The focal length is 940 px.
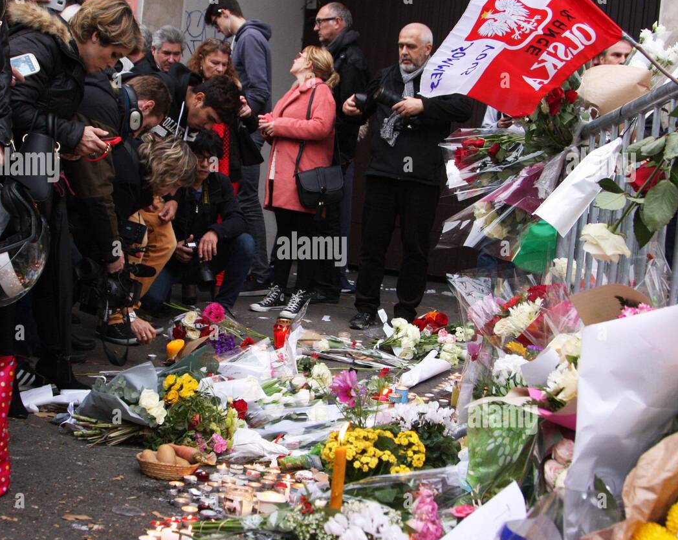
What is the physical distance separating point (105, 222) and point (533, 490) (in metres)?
3.02

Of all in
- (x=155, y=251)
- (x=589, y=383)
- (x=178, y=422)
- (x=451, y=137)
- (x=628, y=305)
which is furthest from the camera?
(x=155, y=251)

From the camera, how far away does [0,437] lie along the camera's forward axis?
10.2ft

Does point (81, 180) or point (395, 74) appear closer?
point (81, 180)

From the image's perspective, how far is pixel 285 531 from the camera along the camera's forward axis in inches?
98.1

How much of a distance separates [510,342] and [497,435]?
2.35 ft

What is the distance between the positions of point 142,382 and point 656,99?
238 centimetres

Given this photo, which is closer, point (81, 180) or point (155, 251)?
point (81, 180)

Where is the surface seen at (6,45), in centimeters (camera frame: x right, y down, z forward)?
(-131, -88, 366)

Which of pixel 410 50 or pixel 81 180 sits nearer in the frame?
pixel 81 180

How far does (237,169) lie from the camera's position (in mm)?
7328

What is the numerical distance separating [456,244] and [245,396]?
3.96 feet

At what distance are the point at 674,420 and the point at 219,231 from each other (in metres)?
4.75

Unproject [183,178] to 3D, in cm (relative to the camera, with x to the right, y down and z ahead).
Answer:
(-96, -56, 578)

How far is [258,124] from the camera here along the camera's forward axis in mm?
7609

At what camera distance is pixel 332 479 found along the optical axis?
2620 millimetres

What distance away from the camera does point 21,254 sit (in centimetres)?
338

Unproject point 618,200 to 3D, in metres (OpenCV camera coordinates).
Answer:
(0.77, -0.19, 2.62)

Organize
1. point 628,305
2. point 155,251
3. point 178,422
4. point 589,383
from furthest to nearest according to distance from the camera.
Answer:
point 155,251 > point 178,422 > point 628,305 > point 589,383

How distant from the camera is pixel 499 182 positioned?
410 centimetres

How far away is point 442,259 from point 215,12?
12.7 ft

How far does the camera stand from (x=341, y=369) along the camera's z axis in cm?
552

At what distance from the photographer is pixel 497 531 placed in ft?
6.58
